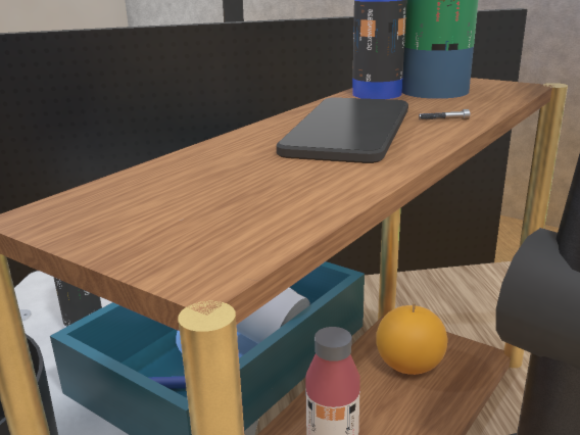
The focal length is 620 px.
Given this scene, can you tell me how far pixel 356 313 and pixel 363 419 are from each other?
0.172 metres

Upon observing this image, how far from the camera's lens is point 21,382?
342 mm

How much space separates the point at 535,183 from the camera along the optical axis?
1.993 ft

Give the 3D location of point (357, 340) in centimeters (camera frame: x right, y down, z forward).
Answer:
(8.0, 14.4, 72.4)

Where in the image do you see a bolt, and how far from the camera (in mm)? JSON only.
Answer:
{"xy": [445, 115], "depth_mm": 469}

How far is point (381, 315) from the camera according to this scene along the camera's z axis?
77.3cm

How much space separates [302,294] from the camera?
803 millimetres

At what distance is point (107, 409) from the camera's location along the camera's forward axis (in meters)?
0.614

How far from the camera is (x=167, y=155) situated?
1.344 ft

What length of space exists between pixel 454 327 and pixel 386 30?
401mm

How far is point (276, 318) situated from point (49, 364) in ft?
0.924

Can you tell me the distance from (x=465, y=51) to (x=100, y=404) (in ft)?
1.580

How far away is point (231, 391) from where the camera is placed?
23.1 centimetres

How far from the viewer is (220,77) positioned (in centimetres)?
103.8

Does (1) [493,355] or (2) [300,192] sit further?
(1) [493,355]

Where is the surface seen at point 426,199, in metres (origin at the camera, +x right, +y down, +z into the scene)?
(0.259, -0.034, 1.184)
